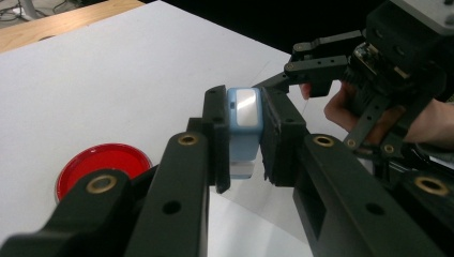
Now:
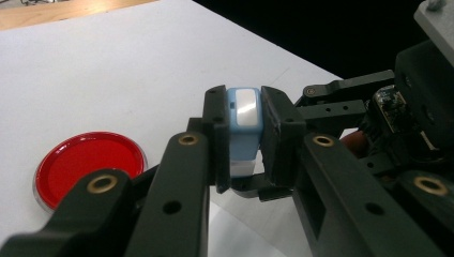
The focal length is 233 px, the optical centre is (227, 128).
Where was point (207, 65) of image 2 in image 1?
[193, 68]
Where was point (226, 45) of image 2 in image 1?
[208, 46]
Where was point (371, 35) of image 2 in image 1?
[341, 20]
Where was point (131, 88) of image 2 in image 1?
[125, 99]
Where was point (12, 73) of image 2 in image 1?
[10, 98]
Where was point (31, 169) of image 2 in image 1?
[51, 183]
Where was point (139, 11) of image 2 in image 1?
[119, 21]
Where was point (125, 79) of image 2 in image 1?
[119, 91]
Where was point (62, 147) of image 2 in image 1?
[76, 160]
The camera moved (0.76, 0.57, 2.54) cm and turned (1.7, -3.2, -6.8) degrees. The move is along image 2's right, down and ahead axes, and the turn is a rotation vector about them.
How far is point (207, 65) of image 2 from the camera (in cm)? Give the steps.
In image 1: (193, 68)
Lens distortion: small
Corrected for the turn = (193, 68) rotated by (-1.7, 3.2, 6.8) degrees = (213, 73)
Disparity in y = 73 − 65 = 8 px, too small to triangulate
Estimated depth ≈ 34.9 cm
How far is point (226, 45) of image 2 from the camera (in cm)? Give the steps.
In image 1: (208, 46)
Lens distortion: small
Corrected for the turn = (208, 46) rotated by (-1.7, 3.2, 6.8) degrees = (230, 53)
Disparity in y = 53 − 45 = 8 px, too small to triangulate
Estimated depth ≈ 41.0 cm
